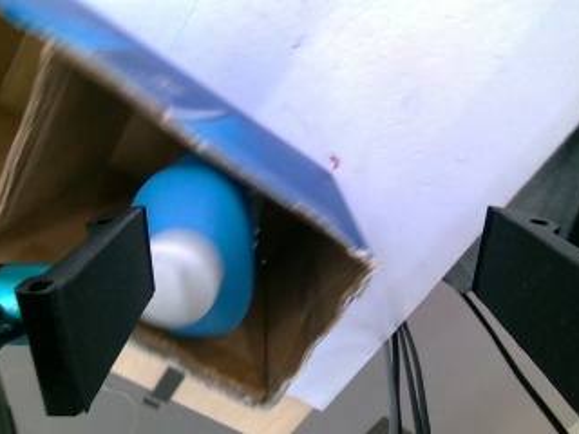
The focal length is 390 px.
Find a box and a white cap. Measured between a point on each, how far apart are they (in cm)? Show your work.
Box: pixel (75, 147), depth: about 21.1 cm
White cap: pixel (187, 257), depth: about 13.6 cm
Difference in the image plane: about 9.4 cm
Depth difference = 21.1 - 13.6 = 7.5 cm
Distance = sqrt(difference in the image plane^2 + depth difference^2) = sqrt(9.4^2 + 7.5^2) = 12.0 cm
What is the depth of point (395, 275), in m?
0.354
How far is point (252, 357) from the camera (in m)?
0.217
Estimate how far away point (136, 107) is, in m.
0.297
